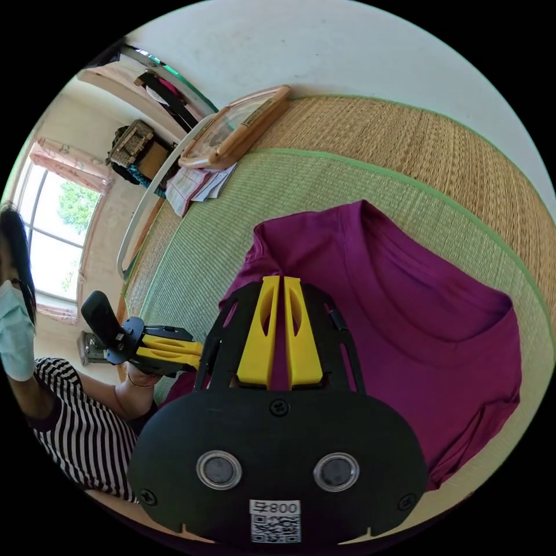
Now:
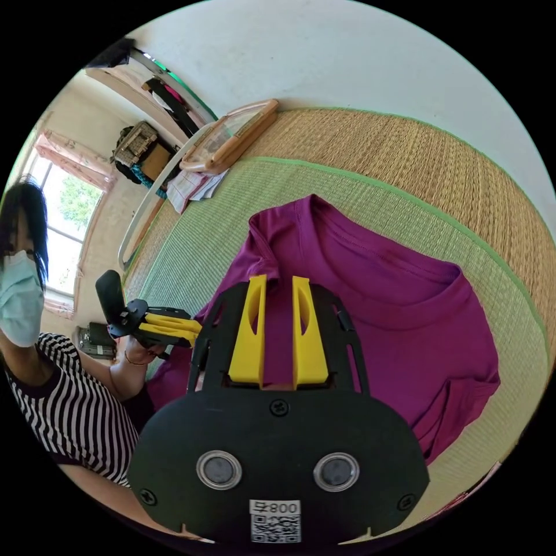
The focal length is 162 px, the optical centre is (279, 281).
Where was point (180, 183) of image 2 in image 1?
[180, 181]
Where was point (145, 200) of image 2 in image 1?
[143, 201]
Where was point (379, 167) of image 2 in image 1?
[427, 169]
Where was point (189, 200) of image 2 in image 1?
[191, 200]
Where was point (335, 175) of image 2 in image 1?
[378, 174]
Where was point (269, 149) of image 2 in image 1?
[285, 139]
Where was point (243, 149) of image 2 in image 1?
[253, 140]
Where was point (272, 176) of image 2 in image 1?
[295, 171]
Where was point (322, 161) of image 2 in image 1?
[358, 156]
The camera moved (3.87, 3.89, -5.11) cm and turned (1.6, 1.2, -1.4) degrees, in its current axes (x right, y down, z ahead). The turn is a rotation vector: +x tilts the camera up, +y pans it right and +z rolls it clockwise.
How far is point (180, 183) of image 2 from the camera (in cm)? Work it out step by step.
Same point in image 1: (180, 181)
Lens distortion: too large to triangulate
Depth ≈ 47.1 cm
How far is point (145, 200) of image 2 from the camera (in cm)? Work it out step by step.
Same point in image 1: (143, 201)
Lens distortion: too large to triangulate
Depth ≈ 48.6 cm
